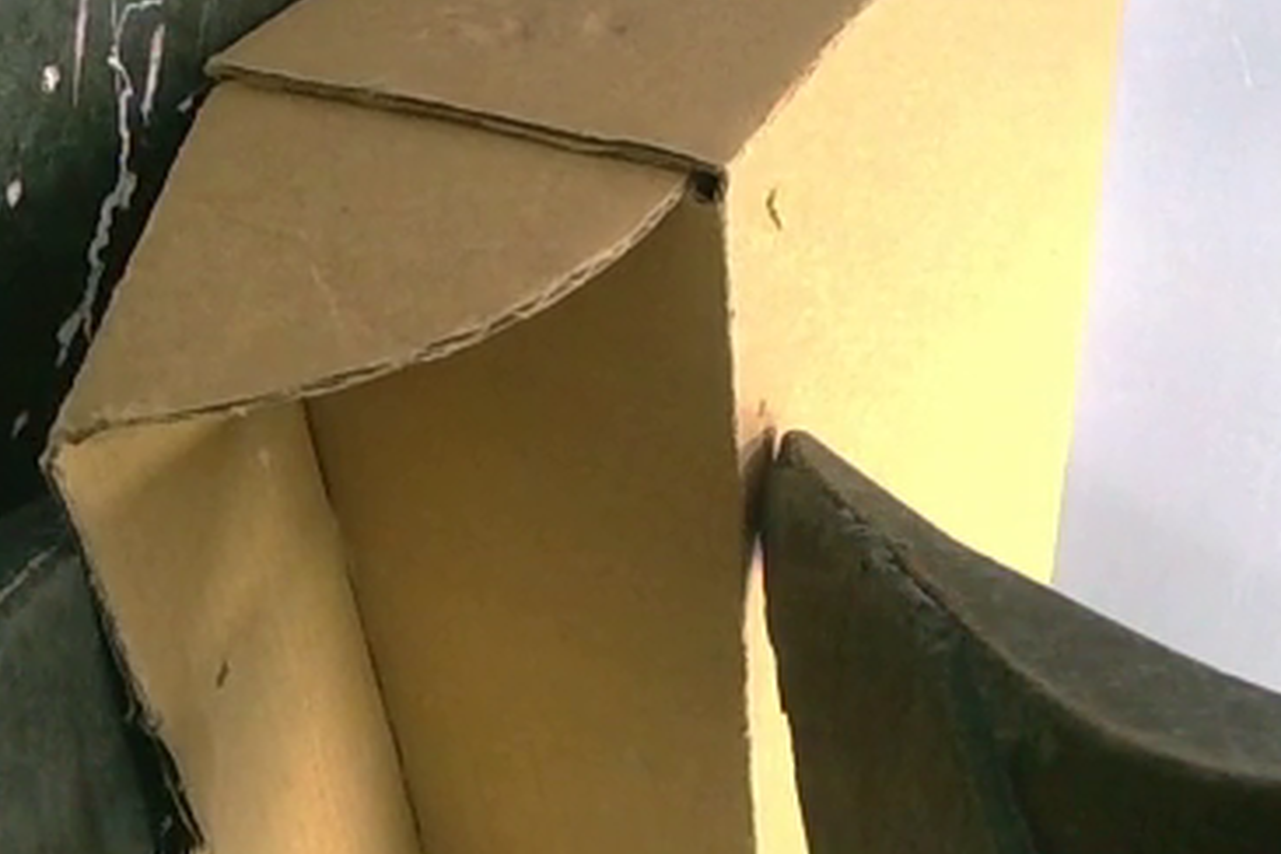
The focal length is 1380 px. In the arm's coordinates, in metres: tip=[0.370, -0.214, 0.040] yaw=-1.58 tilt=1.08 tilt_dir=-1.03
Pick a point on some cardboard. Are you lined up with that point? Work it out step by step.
Cardboard: pixel (691, 152)
Where the gripper would land if lowered straight down: (472, 459)
Error right in the picture ≈ -0.005 m, ignoring height (the point only appears right of the landing spot because of the viewpoint)
Error up in the picture ≈ 0.040 m
Picture right, in the arm's axes = (cos(yaw), sin(yaw)) = (cos(-1.58), sin(-1.58)) = (-0.009, -1.000)
Picture up, in the arm's axes = (-sin(yaw), cos(yaw)) = (1.000, -0.009)
Move = error right × picture right + error up × picture up = -0.005 × (-0.009, -1.000) + 0.040 × (1.000, -0.009) = (0.040, 0.005) m
Goal = tip + move = (0.370, -0.214) + (0.040, 0.005) = (0.410, -0.209) m
Distance to move = √(0.040² + 0.005²) = 0.040 m
Lined up (within 0.02 m)? 0.040 ≥ 0.02, so no
